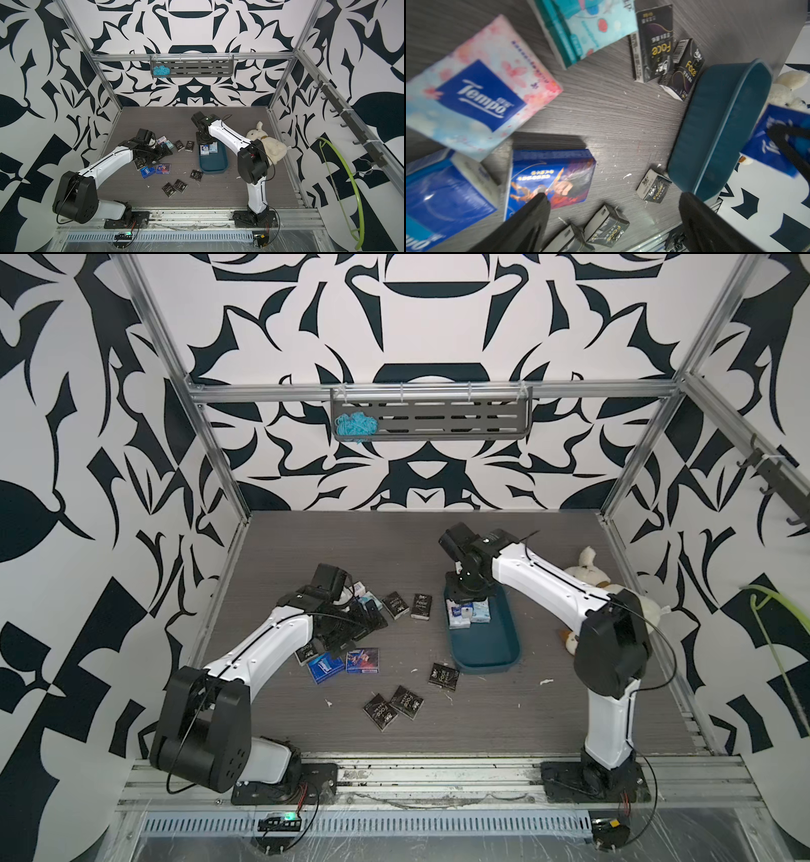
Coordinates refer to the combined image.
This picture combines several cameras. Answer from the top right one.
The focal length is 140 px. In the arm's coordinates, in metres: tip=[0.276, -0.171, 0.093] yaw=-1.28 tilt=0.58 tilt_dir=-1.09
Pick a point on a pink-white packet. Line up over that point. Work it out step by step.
Pink-white packet: pixel (478, 94)
Going straight down, the gripper lands at: (579, 156)
Error right in the image: about -0.059 m
Error up in the image: about 0.066 m
Image right, in the arm's axes = (cos(yaw), sin(yaw)) = (cos(-1.28), sin(-1.28)) = (0.287, -0.958)
Image up, in the arm's axes = (-sin(yaw), cos(yaw)) = (0.958, 0.287)
Move = error right * image right + error up * image up = -0.059 * (0.287, -0.958) + 0.066 * (0.958, 0.287) = (0.046, 0.075) m
New position = tip + move = (0.276, -0.171) + (0.046, 0.075) = (0.322, -0.096) m
Length of the move = sqrt(0.046^2 + 0.075^2) = 0.088 m
Lined up to begin with (within 0.02 m)? 0.088 >= 0.02, so no
